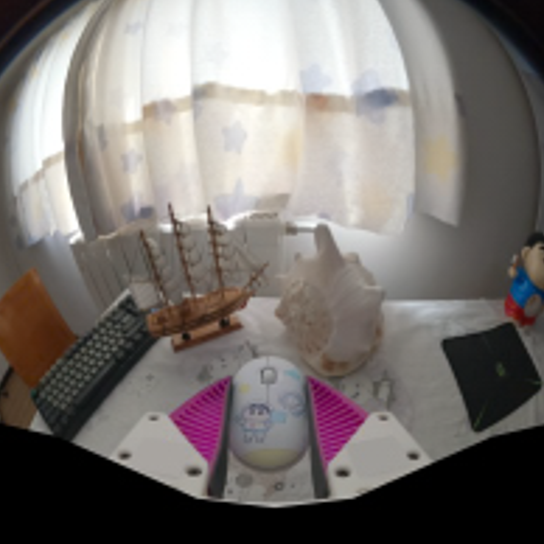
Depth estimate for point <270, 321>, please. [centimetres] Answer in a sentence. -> Relative to the camera, point <270, 321> sits at a depth of 44.7 centimetres.
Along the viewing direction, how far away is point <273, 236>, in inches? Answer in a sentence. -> Relative to the camera, point <273, 236> sits at a depth of 24.1 inches.
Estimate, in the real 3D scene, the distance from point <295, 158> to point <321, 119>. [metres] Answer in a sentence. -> The vector from point <295, 158> to point <321, 119> has a length of 0.145 metres.
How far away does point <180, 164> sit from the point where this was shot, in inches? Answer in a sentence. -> The range from the camera to point <180, 164> is 22.4 inches.
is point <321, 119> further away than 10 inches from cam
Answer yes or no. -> Yes
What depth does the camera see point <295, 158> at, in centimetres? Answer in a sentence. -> From the viewpoint of this photo, point <295, 158> is 56.9 centimetres away.
